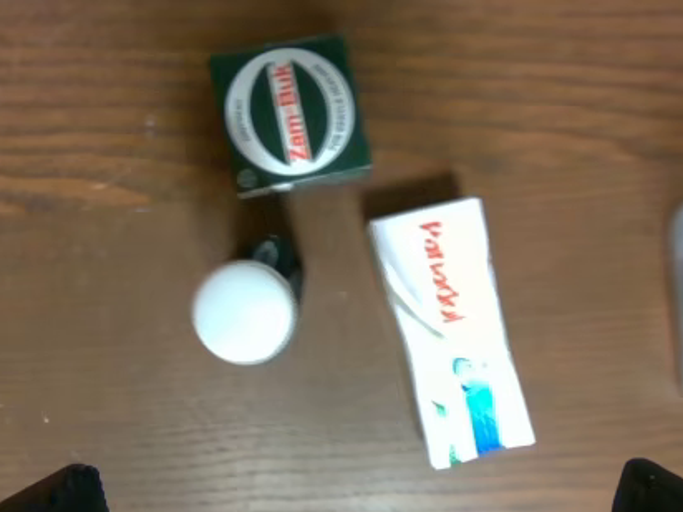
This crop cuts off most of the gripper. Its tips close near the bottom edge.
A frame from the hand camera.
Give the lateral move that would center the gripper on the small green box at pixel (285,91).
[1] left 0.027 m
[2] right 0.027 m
1
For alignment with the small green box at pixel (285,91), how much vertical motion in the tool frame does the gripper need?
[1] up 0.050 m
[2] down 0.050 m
1
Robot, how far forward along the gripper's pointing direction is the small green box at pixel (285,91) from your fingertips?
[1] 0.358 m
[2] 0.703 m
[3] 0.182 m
3
